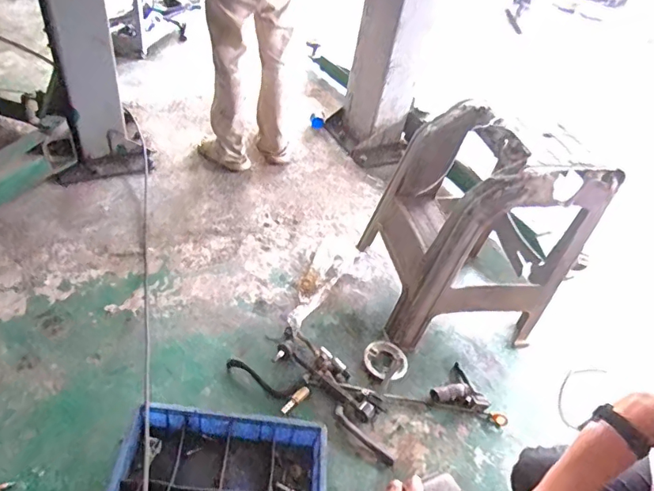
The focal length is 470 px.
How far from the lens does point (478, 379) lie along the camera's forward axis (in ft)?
4.38

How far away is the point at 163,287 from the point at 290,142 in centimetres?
86.0

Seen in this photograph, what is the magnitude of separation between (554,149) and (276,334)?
833 millimetres

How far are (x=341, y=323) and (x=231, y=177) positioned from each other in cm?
72.2

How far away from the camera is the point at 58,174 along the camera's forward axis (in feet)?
5.01

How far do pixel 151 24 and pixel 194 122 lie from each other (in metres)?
0.79

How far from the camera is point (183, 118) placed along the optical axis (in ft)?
6.57

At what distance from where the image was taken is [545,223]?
166.4 cm

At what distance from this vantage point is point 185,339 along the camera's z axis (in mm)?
1246

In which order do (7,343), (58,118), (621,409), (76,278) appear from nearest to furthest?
(621,409), (7,343), (76,278), (58,118)

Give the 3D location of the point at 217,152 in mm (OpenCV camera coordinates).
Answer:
(-424, -359, 1774)

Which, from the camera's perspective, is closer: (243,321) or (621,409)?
(621,409)

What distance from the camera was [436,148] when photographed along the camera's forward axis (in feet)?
4.36

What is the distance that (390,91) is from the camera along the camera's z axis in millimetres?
1933

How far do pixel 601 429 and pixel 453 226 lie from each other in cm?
54.0

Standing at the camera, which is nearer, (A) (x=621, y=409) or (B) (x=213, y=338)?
(A) (x=621, y=409)

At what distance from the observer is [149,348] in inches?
47.01

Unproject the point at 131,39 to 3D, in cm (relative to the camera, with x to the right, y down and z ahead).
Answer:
(-94.2, -99.3, 217.5)

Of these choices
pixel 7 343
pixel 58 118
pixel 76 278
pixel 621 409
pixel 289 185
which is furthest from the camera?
pixel 289 185

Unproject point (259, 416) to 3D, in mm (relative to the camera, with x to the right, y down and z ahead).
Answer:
(-156, 393, 1065)

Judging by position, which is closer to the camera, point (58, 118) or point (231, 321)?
point (231, 321)

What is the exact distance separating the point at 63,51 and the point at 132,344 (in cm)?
97.9

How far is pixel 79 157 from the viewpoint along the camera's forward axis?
1559 millimetres
